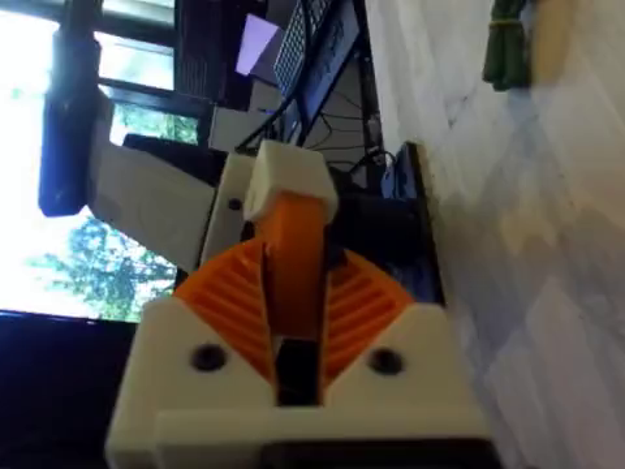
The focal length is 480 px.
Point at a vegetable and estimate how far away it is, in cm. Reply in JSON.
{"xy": [507, 47], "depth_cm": 33.2}
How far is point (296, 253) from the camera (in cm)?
18.3
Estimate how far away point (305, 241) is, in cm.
18.4
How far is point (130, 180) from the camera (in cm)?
30.9
